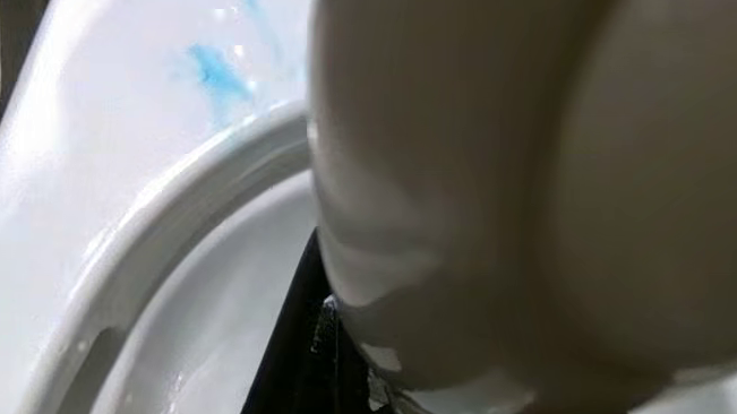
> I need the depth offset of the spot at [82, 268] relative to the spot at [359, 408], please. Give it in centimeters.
About 16 cm.
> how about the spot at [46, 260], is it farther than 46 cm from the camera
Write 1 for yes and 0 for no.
0
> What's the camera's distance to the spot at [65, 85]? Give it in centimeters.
About 26 cm.
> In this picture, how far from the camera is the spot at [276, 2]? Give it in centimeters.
About 27 cm.
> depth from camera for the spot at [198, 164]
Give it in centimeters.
About 26 cm.
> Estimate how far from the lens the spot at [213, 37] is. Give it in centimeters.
About 27 cm.
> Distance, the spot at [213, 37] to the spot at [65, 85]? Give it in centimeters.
About 6 cm.
